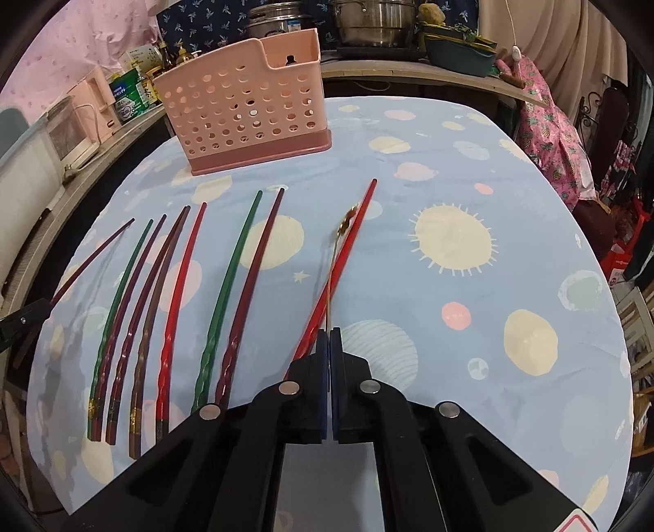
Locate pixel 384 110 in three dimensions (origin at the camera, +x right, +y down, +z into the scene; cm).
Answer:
(8.6, -25.7, 32.8)

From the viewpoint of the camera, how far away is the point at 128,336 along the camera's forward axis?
154mm

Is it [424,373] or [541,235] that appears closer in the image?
[424,373]

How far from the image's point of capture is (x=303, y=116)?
23.1cm

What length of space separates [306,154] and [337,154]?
3.5 cm

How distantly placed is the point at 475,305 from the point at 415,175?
0.137 m

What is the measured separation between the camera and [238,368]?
0.136 meters

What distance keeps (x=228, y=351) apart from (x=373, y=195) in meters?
0.164

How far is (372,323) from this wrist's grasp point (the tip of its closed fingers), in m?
0.029

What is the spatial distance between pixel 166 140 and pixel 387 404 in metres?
0.791

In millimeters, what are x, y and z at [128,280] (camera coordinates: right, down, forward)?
(-195, 5, 190)

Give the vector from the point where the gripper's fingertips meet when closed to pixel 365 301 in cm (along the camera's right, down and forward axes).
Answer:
(2.1, -2.1, 2.2)

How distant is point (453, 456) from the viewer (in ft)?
0.151

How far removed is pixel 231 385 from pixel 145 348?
82 millimetres

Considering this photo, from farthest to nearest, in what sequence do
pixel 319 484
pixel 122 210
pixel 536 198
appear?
pixel 122 210, pixel 536 198, pixel 319 484

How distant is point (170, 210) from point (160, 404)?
0.210 m

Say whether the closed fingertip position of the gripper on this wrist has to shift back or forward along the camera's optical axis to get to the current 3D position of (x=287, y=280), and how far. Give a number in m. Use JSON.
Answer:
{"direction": "forward", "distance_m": 0.038}

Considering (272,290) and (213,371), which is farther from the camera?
(272,290)

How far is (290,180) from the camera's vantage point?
232mm

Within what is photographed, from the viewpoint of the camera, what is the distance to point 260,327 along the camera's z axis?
150 mm

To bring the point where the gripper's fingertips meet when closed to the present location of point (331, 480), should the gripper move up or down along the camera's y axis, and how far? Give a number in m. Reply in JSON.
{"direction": "down", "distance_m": 0.066}

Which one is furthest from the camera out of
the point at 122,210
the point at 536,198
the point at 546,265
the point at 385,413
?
the point at 122,210

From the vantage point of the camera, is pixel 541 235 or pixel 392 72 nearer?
pixel 541 235

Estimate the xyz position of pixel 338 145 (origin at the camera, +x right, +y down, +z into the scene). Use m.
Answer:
(0.011, -0.149, 0.265)

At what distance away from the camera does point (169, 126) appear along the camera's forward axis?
20.75 inches

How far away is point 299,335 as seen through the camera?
145 millimetres

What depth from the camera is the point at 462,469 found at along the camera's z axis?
0.135ft
